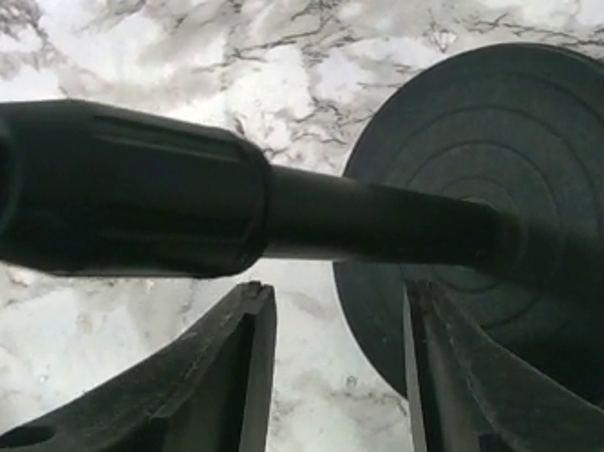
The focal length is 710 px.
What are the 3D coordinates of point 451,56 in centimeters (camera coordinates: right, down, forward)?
(4.7, -5.3, 21.7)

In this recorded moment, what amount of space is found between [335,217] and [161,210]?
1.56 inches

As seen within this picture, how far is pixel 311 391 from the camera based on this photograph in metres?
0.246

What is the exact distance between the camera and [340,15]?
0.248m

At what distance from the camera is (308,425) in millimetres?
246

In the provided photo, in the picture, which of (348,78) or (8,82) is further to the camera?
(8,82)

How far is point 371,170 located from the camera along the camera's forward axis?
21.0cm

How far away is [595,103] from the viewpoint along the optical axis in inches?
6.76

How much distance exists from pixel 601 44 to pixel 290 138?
11.5cm

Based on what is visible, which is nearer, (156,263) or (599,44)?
(156,263)

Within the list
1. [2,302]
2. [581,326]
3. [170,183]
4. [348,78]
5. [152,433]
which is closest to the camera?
[152,433]

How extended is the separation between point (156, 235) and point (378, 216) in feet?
0.180

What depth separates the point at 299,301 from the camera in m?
0.252

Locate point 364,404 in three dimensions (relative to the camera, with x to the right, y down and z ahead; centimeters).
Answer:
(2.1, 5.8, 23.1)

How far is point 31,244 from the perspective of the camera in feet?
0.294

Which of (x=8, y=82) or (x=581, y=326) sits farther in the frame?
(x=8, y=82)

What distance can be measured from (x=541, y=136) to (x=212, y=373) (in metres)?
0.116

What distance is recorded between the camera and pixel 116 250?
3.80 inches

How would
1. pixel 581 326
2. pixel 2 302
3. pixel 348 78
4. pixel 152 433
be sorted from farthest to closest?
1. pixel 2 302
2. pixel 348 78
3. pixel 581 326
4. pixel 152 433

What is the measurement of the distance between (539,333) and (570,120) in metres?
0.055

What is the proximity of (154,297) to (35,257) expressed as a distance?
8.54 inches

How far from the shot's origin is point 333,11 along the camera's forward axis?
0.250m

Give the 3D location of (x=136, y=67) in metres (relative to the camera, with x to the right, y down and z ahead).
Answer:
(-0.074, -0.071, 0.324)
